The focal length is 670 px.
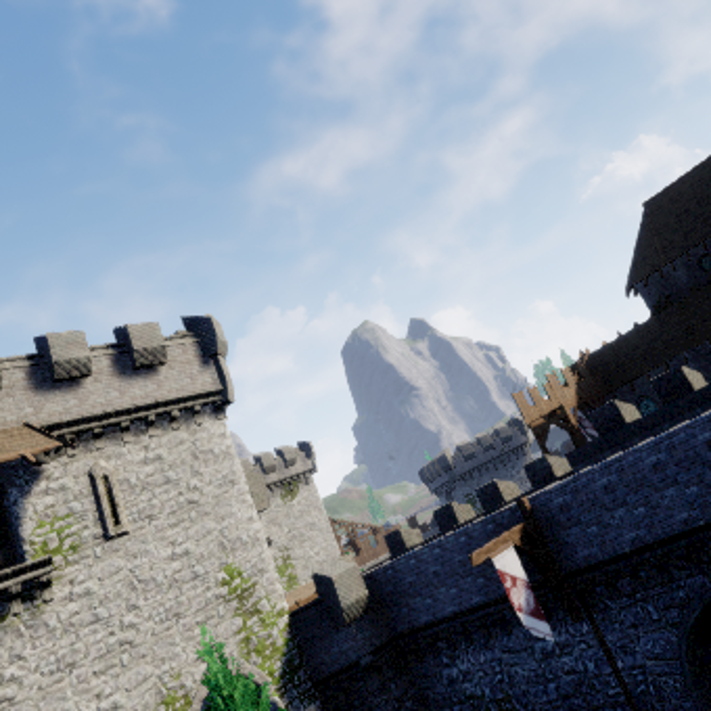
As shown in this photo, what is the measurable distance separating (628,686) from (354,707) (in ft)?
35.8

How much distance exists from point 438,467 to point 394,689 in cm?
5122

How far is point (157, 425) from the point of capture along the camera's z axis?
2904cm

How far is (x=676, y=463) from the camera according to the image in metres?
19.3

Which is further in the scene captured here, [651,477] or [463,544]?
[463,544]

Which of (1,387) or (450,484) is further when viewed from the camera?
(450,484)

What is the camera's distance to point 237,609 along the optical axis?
27.9 metres

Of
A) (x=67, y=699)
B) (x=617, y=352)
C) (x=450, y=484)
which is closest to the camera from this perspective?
(x=67, y=699)

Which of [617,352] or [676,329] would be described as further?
[617,352]

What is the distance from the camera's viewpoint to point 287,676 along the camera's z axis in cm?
2788

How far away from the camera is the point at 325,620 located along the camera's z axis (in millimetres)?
28865

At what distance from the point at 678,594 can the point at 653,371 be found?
2717 centimetres

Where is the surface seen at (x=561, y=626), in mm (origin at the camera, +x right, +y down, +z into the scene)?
(7154, 8912, 23851)

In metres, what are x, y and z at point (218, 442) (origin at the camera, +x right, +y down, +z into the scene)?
(-5.49, 3.31, 30.22)

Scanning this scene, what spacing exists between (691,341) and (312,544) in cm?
4107

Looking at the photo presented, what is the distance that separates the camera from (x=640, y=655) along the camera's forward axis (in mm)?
21809

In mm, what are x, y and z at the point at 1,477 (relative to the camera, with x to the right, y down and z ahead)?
(-11571, 3718, 25216)

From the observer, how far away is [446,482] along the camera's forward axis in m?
79.3

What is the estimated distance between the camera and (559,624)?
23.9 meters

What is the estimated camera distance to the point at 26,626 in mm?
24053

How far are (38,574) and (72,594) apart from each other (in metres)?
1.41

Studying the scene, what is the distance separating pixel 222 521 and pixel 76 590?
555 cm

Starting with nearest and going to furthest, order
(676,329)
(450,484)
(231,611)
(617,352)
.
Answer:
(231,611) < (676,329) < (617,352) < (450,484)
